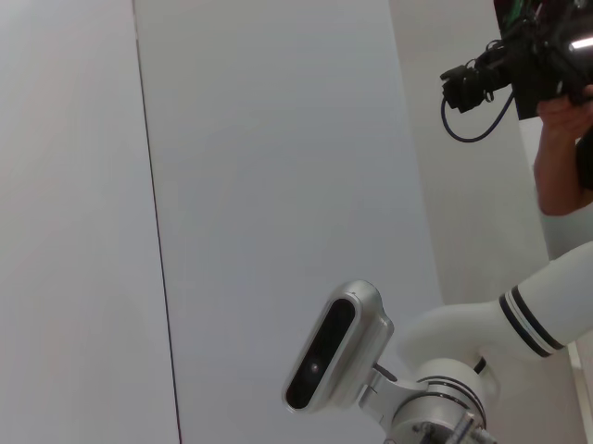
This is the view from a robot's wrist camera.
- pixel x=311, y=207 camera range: 812 millimetres.
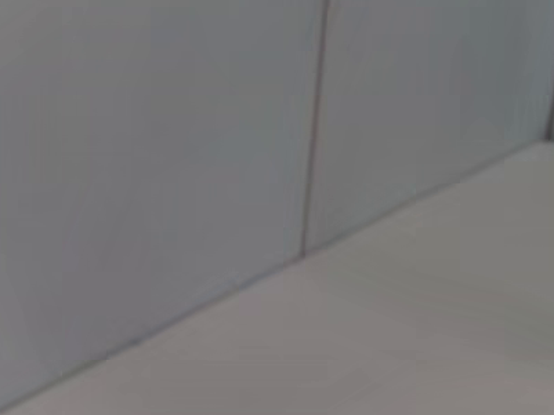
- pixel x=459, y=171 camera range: 676 millimetres.
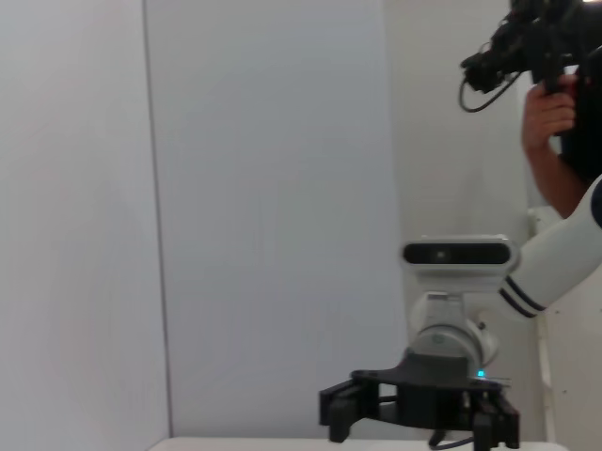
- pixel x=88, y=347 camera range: 731 millimetres.
